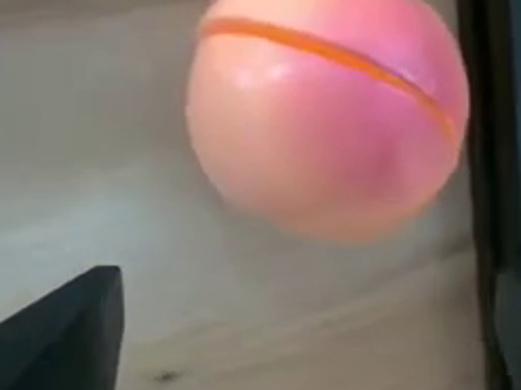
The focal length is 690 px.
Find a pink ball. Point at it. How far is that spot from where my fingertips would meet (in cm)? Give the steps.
Where the fingertips would meet: pixel (332, 297), depth ~ 10.9 cm
Pink ball: pixel (325, 93), depth ~ 11.1 cm
Forward = object depth - fingertip depth = 11.1 - 10.9 = 0.2 cm
Right of the fingertips ~ -0.1 cm
Down from the fingertips ~ -3.2 cm
Total distance = sqrt(forward**2 + right**2 + down**2) = sqrt(0.2**2 + (-0.1)**2 + (-3.2)**2) = 3.2 cm
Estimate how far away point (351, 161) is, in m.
0.114
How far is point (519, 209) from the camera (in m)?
0.159
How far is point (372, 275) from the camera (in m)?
0.170
